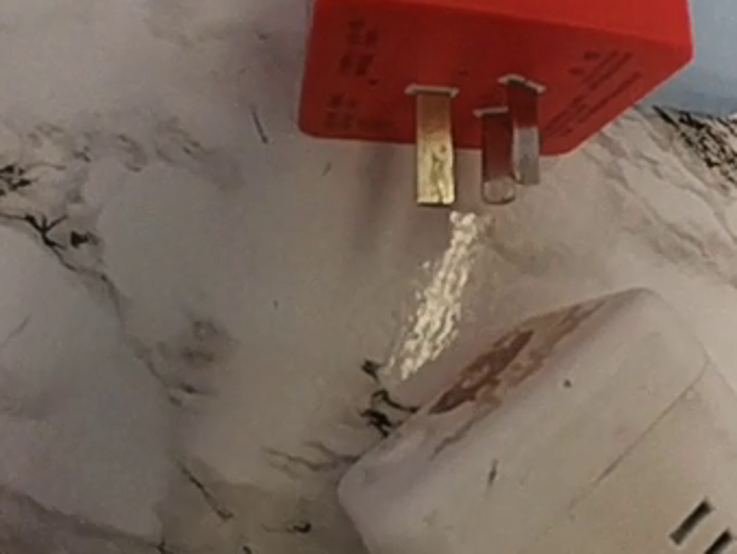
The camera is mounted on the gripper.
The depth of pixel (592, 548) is 3.5 inches.
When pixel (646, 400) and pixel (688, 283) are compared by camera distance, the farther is pixel (688, 283).
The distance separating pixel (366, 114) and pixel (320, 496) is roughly 3.0 inches.
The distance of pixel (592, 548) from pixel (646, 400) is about 0.9 inches.
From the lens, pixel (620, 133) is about 6.4 inches away.
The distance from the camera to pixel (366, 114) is 5.4 inches.
